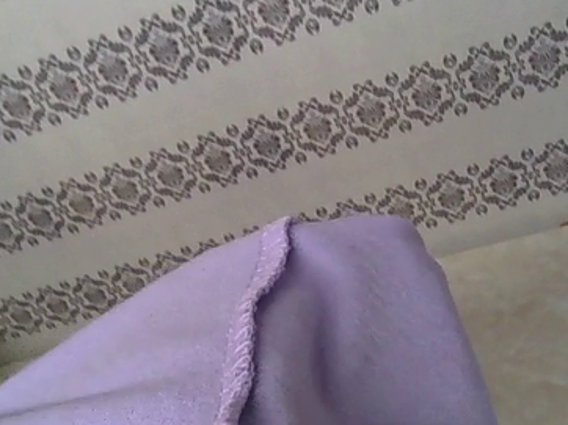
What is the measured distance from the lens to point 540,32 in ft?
2.00

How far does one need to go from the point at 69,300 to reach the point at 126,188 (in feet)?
0.67

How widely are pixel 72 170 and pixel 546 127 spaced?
0.53 meters

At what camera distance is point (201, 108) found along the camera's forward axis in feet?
2.20

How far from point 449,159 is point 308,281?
60.5 centimetres

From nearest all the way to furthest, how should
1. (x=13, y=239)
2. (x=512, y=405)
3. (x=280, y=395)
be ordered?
(x=280, y=395)
(x=512, y=405)
(x=13, y=239)

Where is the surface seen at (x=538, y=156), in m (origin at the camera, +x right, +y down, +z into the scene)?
(0.281, -0.062, 0.684)

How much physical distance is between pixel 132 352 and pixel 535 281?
2.022 ft

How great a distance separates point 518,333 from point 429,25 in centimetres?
31.7

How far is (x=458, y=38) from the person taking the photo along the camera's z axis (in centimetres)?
61.8

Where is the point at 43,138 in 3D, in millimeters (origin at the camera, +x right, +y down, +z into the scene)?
(-269, -82, 695)

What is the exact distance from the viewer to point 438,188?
712mm

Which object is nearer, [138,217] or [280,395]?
[280,395]

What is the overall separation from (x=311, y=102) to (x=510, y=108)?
20.9 centimetres

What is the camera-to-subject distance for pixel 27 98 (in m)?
0.67

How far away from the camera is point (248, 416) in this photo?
0.09 meters

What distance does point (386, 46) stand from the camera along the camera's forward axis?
62.5 cm

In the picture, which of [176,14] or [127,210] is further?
[127,210]

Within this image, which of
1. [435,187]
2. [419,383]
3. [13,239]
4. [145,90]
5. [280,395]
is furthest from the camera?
[13,239]

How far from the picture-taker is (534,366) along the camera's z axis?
57.5 centimetres

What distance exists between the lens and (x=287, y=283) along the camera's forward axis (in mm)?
117

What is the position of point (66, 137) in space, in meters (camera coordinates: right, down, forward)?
(-0.242, -0.083, 0.694)

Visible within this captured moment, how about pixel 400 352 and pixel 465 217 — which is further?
pixel 465 217
